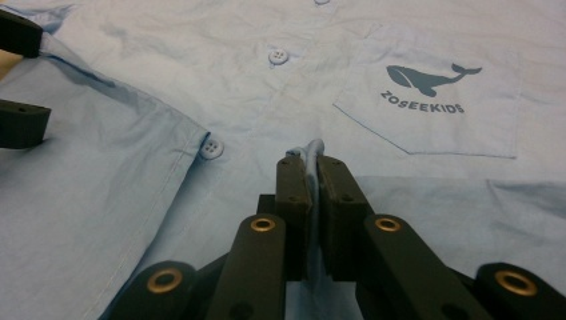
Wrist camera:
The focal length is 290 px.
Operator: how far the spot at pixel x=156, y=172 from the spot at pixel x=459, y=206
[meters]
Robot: 0.116 meters
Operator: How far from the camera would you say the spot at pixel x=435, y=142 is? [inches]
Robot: Approximately 5.2 inches.
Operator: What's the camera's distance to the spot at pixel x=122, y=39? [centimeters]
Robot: About 20.4 centimeters.
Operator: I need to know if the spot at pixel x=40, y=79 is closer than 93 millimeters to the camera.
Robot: No
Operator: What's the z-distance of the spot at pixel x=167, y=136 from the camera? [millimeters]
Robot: That's 132 millimeters.
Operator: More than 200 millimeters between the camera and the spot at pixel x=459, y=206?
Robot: No
